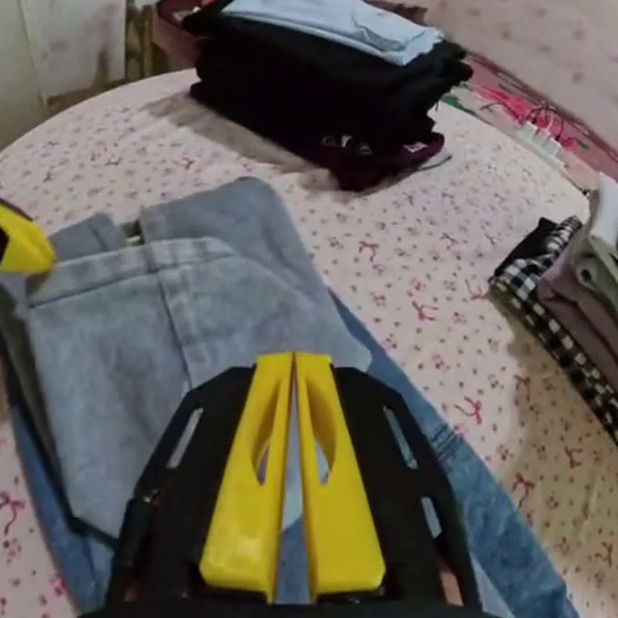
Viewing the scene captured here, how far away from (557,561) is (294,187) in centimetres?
62.9

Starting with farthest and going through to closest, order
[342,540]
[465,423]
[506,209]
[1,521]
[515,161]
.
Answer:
[515,161] > [506,209] > [465,423] > [1,521] > [342,540]

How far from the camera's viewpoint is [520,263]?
512 millimetres

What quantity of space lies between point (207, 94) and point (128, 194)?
31.8 cm

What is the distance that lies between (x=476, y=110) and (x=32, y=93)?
224.7 cm

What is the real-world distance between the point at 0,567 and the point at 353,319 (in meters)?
0.446

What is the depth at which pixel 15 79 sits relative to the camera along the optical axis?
1.392 m

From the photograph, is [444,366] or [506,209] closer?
[444,366]

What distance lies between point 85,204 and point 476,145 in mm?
890

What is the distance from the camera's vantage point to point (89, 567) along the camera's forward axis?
20.0 cm

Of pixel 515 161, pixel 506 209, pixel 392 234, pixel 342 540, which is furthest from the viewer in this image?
pixel 515 161

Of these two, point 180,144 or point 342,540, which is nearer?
point 342,540

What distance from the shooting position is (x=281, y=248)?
1.185ft

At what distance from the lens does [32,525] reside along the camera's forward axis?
0.233 meters

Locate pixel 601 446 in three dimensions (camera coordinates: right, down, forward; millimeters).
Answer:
(427, 179, 407)

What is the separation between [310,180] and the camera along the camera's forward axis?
1.939ft

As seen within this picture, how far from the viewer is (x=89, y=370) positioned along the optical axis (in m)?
0.259

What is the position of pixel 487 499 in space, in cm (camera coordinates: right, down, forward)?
(17.3, 17.4, 29.3)

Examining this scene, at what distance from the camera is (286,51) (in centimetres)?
51.4

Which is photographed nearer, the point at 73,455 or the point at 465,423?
the point at 73,455

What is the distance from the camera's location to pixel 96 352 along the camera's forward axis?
0.262 metres

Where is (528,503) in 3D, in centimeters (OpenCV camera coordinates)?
(25.8, 21.3, 33.9)

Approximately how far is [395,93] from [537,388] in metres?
0.461
